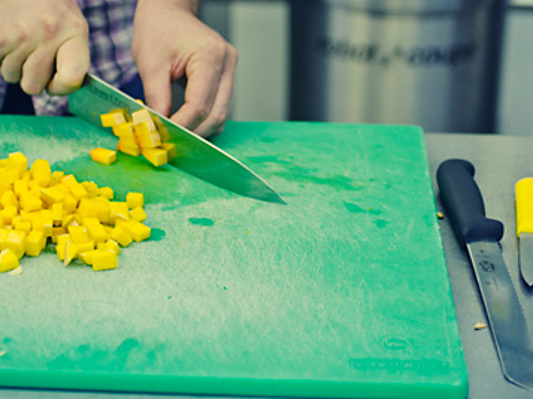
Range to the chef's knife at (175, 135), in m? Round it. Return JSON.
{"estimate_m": 1.23}

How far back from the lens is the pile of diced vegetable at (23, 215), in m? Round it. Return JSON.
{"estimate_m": 1.12}

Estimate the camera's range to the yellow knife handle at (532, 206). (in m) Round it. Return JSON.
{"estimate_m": 1.16}

